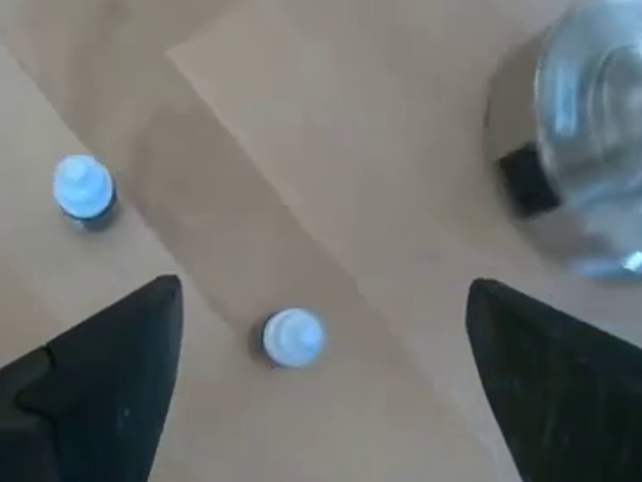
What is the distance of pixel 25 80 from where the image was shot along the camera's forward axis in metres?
0.202

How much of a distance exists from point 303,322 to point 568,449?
0.109 metres

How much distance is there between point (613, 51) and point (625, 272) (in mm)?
91

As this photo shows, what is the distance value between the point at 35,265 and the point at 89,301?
0.023 meters

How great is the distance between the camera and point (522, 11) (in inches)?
10.82

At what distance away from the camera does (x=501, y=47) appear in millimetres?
268

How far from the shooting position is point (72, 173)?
0.164 m

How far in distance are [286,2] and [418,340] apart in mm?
152

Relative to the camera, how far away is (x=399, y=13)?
0.836 ft

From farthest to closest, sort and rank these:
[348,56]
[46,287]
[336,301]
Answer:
[348,56]
[336,301]
[46,287]

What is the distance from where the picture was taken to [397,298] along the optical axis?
0.229 metres

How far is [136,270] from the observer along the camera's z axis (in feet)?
0.663

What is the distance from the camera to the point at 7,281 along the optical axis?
18.9 cm

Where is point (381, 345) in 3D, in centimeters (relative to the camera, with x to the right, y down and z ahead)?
(2.3, 4.0, 22.4)

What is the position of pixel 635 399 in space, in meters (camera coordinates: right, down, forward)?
(0.036, 0.018, 0.068)

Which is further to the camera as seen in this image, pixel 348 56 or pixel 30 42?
pixel 348 56

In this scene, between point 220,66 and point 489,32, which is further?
point 489,32

